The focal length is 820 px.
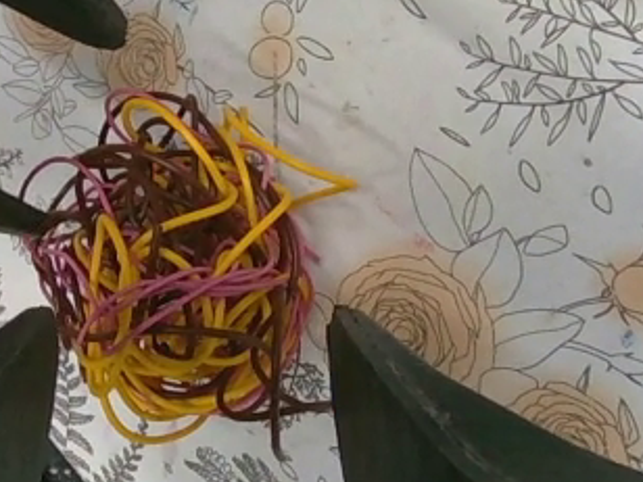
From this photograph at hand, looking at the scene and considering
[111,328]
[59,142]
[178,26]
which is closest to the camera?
[111,328]

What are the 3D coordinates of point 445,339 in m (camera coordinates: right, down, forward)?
(0.028, 0.023, 0.199)

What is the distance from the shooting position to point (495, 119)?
0.624 feet

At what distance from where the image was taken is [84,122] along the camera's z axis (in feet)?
0.786

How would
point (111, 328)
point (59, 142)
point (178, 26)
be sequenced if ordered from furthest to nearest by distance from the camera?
point (59, 142), point (178, 26), point (111, 328)

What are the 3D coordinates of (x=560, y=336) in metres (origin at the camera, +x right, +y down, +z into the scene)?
(0.051, 0.021, 0.188)

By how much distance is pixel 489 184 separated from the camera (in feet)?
0.630

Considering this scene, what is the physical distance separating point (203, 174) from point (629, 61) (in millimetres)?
92

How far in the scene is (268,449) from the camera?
221 mm

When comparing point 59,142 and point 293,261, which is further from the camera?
point 59,142

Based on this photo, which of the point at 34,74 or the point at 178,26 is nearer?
the point at 178,26

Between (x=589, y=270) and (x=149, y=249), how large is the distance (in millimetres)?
94

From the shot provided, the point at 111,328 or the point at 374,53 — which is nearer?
the point at 111,328

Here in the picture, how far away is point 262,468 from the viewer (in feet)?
0.729

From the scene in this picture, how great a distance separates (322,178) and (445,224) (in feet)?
0.106

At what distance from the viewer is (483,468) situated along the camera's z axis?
0.081 m

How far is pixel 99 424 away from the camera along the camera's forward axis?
245 millimetres

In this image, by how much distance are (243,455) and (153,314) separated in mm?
75

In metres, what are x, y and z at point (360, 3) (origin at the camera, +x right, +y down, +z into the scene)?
(0.009, -0.058, 0.201)

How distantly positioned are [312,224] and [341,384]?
0.243ft

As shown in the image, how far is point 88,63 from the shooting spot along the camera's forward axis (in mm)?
237

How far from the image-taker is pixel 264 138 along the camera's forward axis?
0.703 ft
